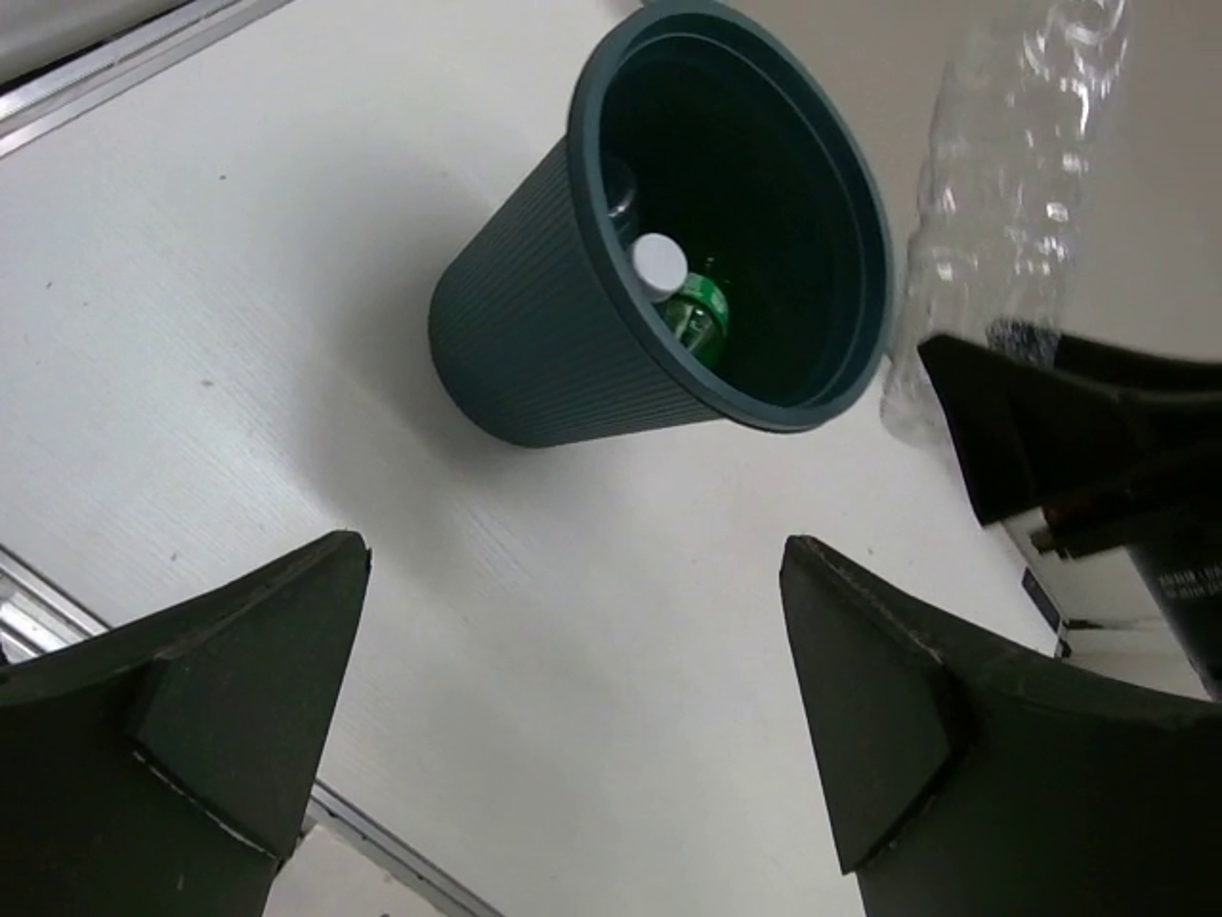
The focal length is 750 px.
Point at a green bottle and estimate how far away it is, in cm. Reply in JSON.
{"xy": [692, 308], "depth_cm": 44.7}
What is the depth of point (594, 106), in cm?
33.0
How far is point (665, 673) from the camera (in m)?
0.611
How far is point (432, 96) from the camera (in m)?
0.573
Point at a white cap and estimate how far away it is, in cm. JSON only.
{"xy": [659, 258], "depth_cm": 36.4}
